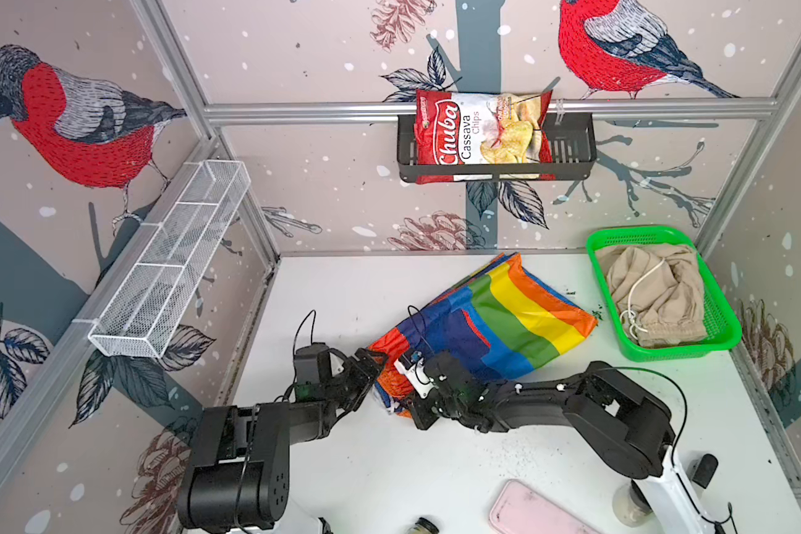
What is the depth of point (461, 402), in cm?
76.5
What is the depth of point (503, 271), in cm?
114.3
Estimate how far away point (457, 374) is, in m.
0.753
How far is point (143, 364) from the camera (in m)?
0.794
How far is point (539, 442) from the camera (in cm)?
89.9
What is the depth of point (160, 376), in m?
0.840
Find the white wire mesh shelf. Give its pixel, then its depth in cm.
(139, 319), 71.4 cm
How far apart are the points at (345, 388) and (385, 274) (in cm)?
43.1
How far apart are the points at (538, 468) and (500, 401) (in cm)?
25.1
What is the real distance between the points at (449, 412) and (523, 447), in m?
0.185
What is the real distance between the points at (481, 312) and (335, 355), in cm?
40.2
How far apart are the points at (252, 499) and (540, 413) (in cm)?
37.3
